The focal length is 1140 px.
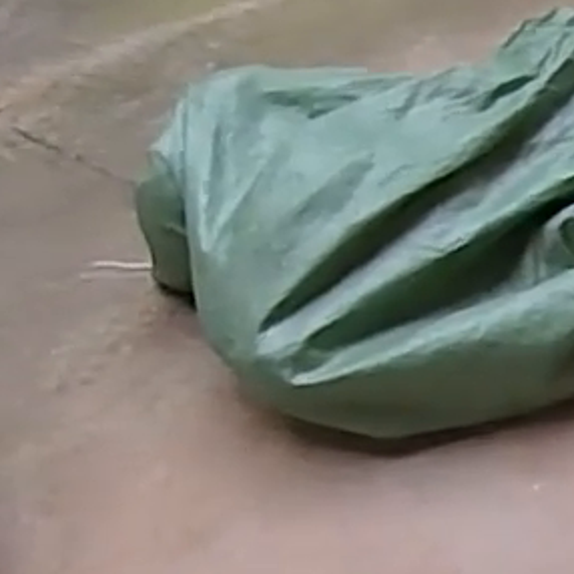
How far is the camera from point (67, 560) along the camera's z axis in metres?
1.161

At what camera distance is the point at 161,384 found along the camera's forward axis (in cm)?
135.9

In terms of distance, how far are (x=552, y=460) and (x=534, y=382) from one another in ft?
0.284

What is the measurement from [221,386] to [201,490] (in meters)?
0.149

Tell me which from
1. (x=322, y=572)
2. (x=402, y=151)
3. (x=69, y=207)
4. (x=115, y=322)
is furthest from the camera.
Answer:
(x=69, y=207)

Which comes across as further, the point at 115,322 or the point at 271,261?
the point at 115,322

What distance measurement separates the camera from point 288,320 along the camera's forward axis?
3.926 feet

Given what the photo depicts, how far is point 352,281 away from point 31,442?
1.276 ft

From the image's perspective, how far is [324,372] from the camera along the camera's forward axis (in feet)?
3.838

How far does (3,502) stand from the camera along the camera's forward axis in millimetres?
1226

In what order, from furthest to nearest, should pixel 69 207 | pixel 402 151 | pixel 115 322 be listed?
pixel 69 207
pixel 115 322
pixel 402 151

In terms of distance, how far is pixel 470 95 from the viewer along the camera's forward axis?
1.356 metres

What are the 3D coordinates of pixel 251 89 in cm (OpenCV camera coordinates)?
(-4.6, -25.4, 146.3)

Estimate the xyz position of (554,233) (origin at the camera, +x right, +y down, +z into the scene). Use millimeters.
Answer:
(301, -58, 1260)

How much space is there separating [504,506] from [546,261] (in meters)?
0.280

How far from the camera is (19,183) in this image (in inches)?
69.10

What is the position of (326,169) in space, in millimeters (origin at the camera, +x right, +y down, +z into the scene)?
(42, -128, 1238)

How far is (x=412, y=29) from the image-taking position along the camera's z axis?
7.291ft

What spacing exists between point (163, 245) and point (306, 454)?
31.6cm

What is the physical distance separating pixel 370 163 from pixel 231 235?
170 millimetres

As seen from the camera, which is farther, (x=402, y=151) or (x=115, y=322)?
(x=115, y=322)

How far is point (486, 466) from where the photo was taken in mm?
1191

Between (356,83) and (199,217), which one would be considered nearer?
(199,217)
